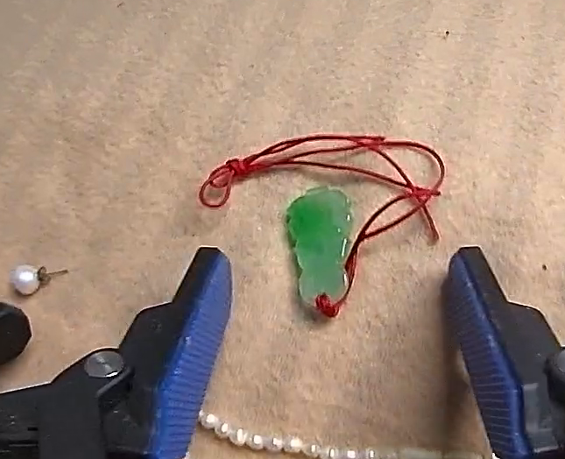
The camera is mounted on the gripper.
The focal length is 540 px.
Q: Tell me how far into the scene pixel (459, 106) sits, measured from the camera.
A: 14 cm
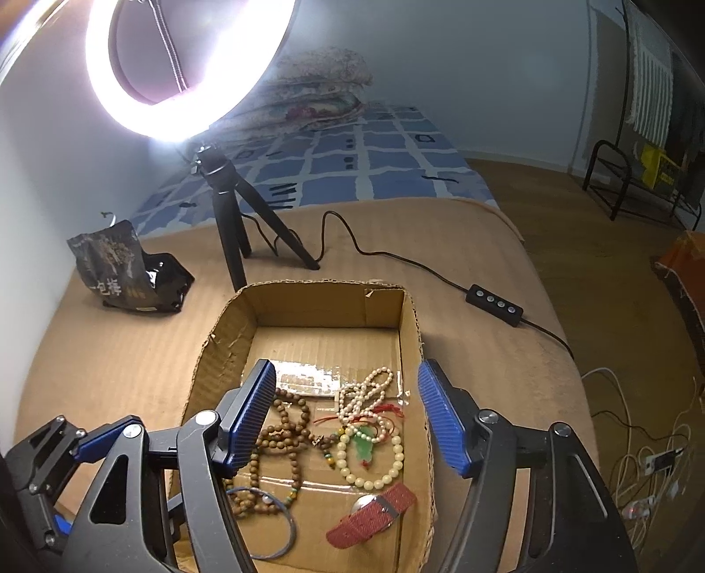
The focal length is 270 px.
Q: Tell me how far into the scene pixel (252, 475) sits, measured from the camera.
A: 18 cm
